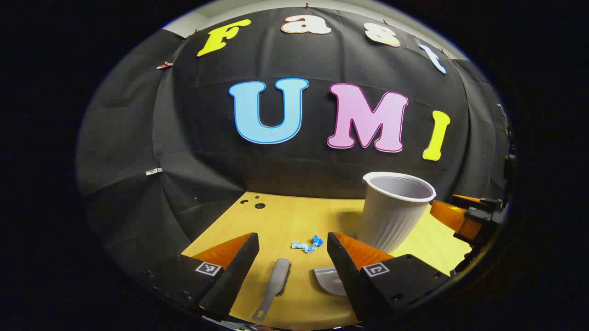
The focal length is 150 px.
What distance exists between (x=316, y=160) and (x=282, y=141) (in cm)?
17.6

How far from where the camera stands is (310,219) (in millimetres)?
562

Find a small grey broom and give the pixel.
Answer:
[274, 288]

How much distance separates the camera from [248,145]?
637 mm

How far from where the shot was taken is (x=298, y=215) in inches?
23.39

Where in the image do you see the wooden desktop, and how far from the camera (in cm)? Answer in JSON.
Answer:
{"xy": [285, 220], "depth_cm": 55.5}

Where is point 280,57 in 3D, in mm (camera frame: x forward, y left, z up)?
(444, 58, 517)

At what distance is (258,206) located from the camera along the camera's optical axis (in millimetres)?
661

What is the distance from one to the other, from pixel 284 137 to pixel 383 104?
0.464m

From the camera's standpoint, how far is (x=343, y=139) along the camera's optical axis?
0.586m

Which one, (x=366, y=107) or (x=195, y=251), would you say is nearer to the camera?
(x=195, y=251)

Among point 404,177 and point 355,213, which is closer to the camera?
point 404,177

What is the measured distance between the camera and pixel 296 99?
1.726 feet

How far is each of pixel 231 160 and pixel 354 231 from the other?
0.652m

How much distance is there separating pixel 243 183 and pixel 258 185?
0.081m

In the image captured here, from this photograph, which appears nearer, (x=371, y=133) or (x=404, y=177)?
(x=404, y=177)

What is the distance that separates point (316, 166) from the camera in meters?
0.651

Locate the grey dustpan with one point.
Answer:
(328, 280)

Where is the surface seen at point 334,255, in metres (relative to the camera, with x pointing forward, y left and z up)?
(0.123, -0.042, -0.103)

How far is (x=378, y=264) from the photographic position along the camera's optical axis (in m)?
0.072

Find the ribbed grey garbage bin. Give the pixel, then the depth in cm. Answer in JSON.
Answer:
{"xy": [393, 209], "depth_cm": 27.0}
